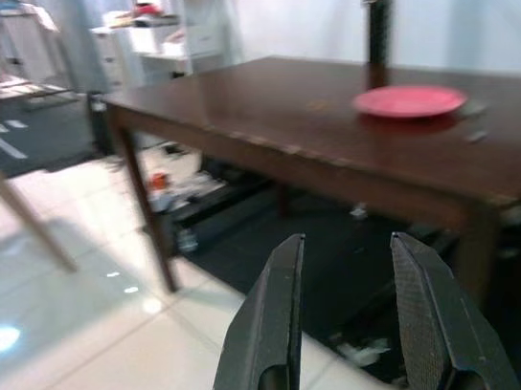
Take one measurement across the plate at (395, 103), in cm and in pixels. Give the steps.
True span ≈ 21.4 cm
Edge pixels: (352, 103), (464, 103)
Span in the image = 464 - 352 = 112 px
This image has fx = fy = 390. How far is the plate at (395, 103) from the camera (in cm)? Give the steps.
Depth = focal length * true span / span in the image = 390 * 21.4 / 112 = 74.5 cm
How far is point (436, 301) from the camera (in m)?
0.077
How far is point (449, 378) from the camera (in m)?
0.068
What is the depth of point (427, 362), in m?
0.075
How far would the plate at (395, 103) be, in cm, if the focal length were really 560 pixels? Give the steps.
Depth = focal length * true span / span in the image = 560 * 21.4 / 112 = 107.0 cm
